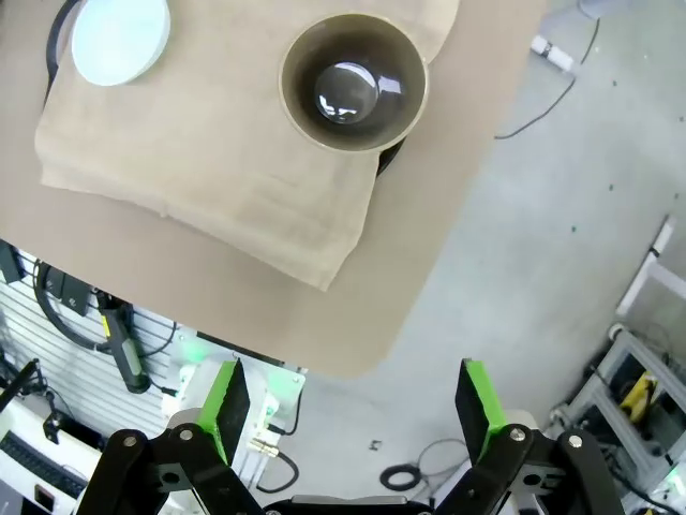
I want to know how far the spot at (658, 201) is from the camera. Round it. 4 ft
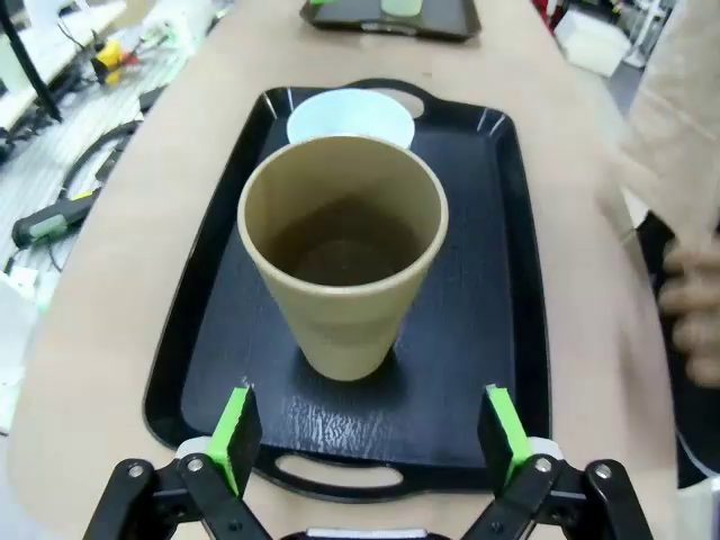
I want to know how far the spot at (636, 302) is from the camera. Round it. 1 ft
